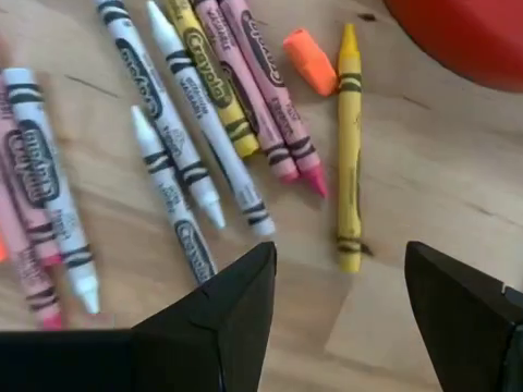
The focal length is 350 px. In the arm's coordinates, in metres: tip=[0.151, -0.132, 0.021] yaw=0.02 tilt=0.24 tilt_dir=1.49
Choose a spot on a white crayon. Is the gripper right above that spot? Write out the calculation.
White crayon: pixel (25, 97)
Going straight down, the gripper lands at: (337, 233)
Error right in the picture ≈ -0.111 m
Error up in the picture ≈ 0.051 m
Picture right, in the arm's axes = (cos(yaw), sin(yaw)) = (cos(0.02), sin(0.02)) = (1.000, 0.020)
Picture up, in the arm's axes = (-sin(yaw), cos(yaw)) = (-0.020, 1.000)
Move = error right × picture right + error up × picture up = -0.111 × (1.000, 0.020) + 0.051 × (-0.020, 1.000) = (-0.112, 0.049) m
New position = tip + move = (0.151, -0.132) + (-0.112, 0.049) = (0.039, -0.083) m
Length of the move = √((-0.112)² + 0.049²) = 0.122 m
Lined up (within 0.02 m)? 0.122 ≥ 0.02, so no
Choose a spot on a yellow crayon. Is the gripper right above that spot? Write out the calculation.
Yellow crayon: pixel (350, 246)
Going straight down, the gripper lands at: (337, 233)
Error right in the picture ≈ 0.005 m
Error up in the picture ≈ -0.005 m
Picture right, in the arm's axes = (cos(yaw), sin(yaw)) = (cos(0.02), sin(0.02)) = (1.000, 0.020)
Picture up, in the arm's axes = (-sin(yaw), cos(yaw)) = (-0.020, 1.000)
Move = error right × picture right + error up × picture up = 0.005 × (1.000, 0.020) + (-0.005) × (-0.020, 1.000) = (0.005, -0.005) m
New position = tip + move = (0.151, -0.132) + (0.005, -0.005) = (0.156, -0.137) m
Length of the move = √(0.005² + (-0.005)²) = 0.007 m
Lined up (within 0.02 m)? 0.007 < 0.02, so yes
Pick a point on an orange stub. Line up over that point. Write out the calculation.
Orange stub: pixel (308, 58)
Going straight down, the gripper lands at: (337, 233)
Error right in the picture ≈ -0.011 m
Error up in the picture ≈ 0.065 m
Picture right, in the arm's axes = (cos(yaw), sin(yaw)) = (cos(0.02), sin(0.02)) = (1.000, 0.020)
Picture up, in the arm's axes = (-sin(yaw), cos(yaw)) = (-0.020, 1.000)
Move = error right × picture right + error up × picture up = -0.011 × (1.000, 0.020) + 0.065 × (-0.020, 1.000) = (-0.012, 0.065) m
New position = tip + move = (0.151, -0.132) + (-0.012, 0.065) = (0.139, -0.067) m
Length of the move = √((-0.012)² + 0.065²) = 0.066 m
Lined up to begin with (within 0.02 m)? 0.066 ≥ 0.02, so no
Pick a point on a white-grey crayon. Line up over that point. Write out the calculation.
White-grey crayon: pixel (156, 157)
Going straight down, the gripper lands at: (337, 233)
Error right in the picture ≈ -0.066 m
Error up in the picture ≈ 0.030 m
Picture right, in the arm's axes = (cos(yaw), sin(yaw)) = (cos(0.02), sin(0.02)) = (1.000, 0.020)
Picture up, in the arm's axes = (-sin(yaw), cos(yaw)) = (-0.020, 1.000)
Move = error right × picture right + error up × picture up = -0.066 × (1.000, 0.020) + 0.030 × (-0.020, 1.000) = (-0.067, 0.029) m
New position = tip + move = (0.151, -0.132) + (-0.067, 0.029) = (0.084, -0.103) m
Length of the move = √((-0.067)² + 0.029²) = 0.073 m
Lined up to begin with (within 0.02 m)? 0.073 ≥ 0.02, so no
